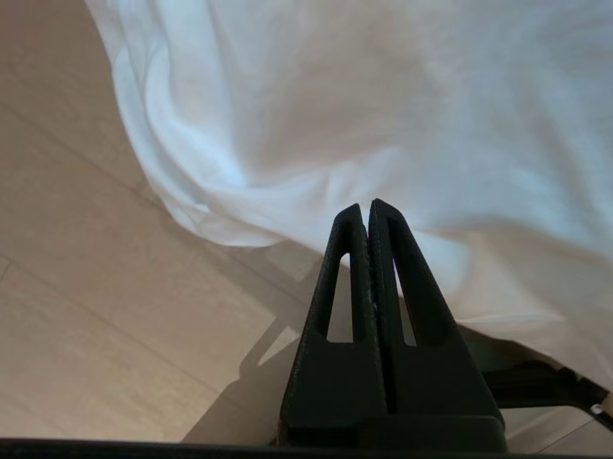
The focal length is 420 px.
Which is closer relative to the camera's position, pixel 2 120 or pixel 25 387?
pixel 2 120

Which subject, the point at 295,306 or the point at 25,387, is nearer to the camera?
the point at 295,306

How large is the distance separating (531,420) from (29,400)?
81.5 cm

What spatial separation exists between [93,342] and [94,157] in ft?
1.033

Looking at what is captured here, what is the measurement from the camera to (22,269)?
0.731 meters

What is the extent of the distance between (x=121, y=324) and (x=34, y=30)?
0.481m

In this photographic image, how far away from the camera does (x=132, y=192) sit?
2.258 feet

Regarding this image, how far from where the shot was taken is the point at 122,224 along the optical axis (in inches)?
27.49

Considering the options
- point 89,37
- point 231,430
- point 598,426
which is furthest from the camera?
point 231,430

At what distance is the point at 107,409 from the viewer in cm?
75.1

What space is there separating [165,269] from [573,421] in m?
0.595

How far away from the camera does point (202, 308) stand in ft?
2.311

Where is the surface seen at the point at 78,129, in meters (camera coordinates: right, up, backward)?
(-0.360, 0.159, -0.683)

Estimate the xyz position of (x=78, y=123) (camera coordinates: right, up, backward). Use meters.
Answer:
(-0.360, 0.167, -0.682)

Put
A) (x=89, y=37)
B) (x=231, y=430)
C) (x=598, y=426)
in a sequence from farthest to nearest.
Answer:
(x=231, y=430) > (x=89, y=37) > (x=598, y=426)

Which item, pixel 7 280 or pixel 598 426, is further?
pixel 7 280

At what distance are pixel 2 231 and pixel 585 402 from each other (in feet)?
2.846

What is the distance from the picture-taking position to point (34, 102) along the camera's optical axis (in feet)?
2.248

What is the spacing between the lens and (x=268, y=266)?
67.8 cm

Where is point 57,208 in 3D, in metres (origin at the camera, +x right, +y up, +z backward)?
(-0.407, 0.034, -0.708)

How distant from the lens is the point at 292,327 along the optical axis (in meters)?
0.694

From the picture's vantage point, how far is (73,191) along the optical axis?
0.700m

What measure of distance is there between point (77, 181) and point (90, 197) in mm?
32
